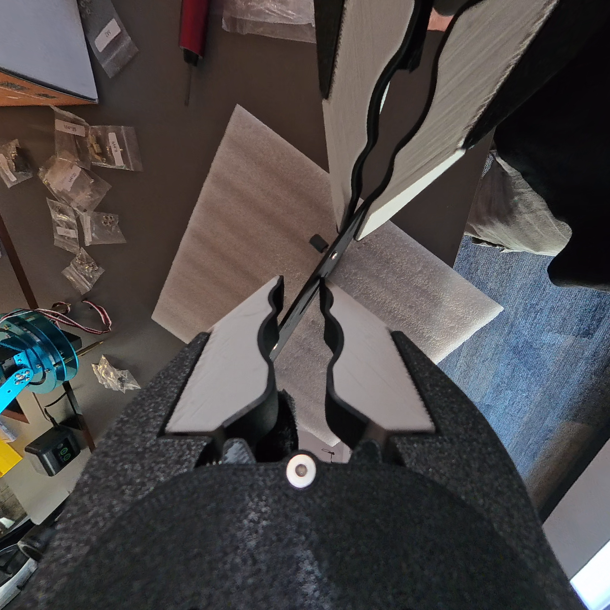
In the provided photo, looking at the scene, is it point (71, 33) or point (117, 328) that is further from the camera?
point (117, 328)

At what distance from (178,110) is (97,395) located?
491 mm

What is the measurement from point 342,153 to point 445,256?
16.9 centimetres

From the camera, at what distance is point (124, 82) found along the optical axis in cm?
24.7

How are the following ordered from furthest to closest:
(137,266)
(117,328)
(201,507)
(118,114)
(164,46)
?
(117,328) → (137,266) → (118,114) → (164,46) → (201,507)

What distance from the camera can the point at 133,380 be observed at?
41.9 centimetres

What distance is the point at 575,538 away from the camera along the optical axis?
4.628 feet

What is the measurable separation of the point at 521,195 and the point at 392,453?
0.496m

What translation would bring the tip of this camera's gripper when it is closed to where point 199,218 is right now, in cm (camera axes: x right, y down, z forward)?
(-11.7, -8.1, 12.9)

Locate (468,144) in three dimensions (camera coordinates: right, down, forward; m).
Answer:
(0.064, -0.063, 0.101)

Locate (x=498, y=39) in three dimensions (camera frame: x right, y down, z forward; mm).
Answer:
(61, -84, 81)

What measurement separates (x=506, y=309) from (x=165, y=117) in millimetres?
1517

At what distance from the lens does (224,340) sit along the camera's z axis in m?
0.090

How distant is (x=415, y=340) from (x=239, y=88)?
293 mm

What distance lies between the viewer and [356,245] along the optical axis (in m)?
0.252

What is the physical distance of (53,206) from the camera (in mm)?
323

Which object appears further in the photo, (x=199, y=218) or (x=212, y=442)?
(x=199, y=218)

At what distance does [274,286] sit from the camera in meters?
0.123

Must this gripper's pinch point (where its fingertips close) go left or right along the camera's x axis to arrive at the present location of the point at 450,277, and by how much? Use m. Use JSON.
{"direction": "right", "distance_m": 0.138}

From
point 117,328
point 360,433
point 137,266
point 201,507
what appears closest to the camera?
point 201,507

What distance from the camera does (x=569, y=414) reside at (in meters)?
1.380

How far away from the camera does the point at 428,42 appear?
0.184 m

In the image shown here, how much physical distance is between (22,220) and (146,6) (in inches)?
12.33

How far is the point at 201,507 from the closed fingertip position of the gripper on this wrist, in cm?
11.9

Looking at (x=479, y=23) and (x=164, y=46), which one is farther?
(x=164, y=46)

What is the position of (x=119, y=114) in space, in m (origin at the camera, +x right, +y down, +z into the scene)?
(-0.189, -0.193, 0.260)

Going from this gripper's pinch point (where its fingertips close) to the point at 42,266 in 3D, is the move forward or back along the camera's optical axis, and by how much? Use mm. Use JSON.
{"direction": "forward", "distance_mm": 219}
